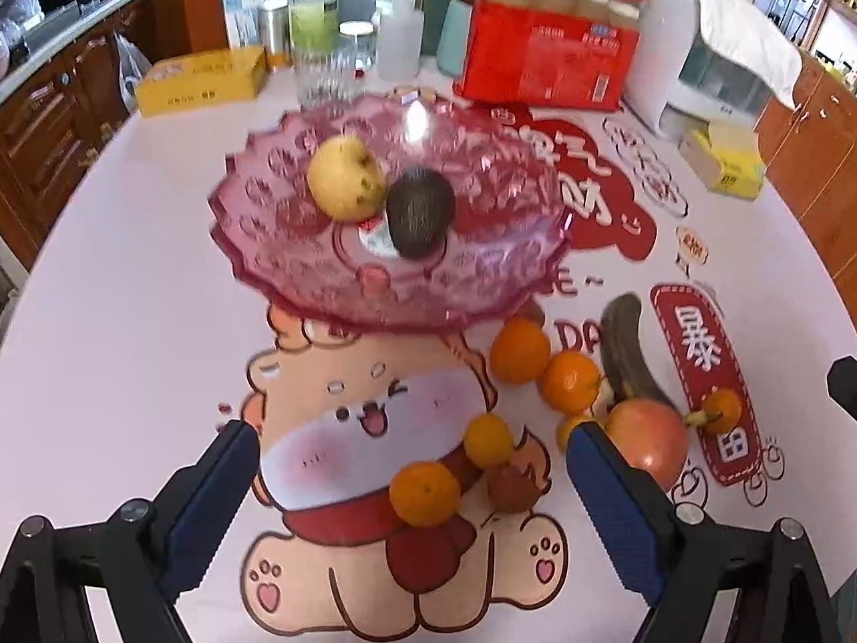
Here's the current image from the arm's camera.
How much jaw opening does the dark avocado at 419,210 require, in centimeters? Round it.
The breadth of the dark avocado at 419,210 is about 5 cm.
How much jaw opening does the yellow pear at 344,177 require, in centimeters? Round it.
The breadth of the yellow pear at 344,177 is about 6 cm.
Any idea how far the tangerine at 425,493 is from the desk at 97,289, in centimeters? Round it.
The desk at 97,289 lies at a distance from the tangerine at 425,493 of about 33 cm.
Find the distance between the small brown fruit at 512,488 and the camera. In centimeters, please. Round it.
The estimated depth of the small brown fruit at 512,488 from the camera is 22 cm.
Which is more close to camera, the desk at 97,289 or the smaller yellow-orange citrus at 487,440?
Of the desk at 97,289 and the smaller yellow-orange citrus at 487,440, the lower depth value goes to the smaller yellow-orange citrus.
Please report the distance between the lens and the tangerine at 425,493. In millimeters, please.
The tangerine at 425,493 sits 210 mm from the camera.
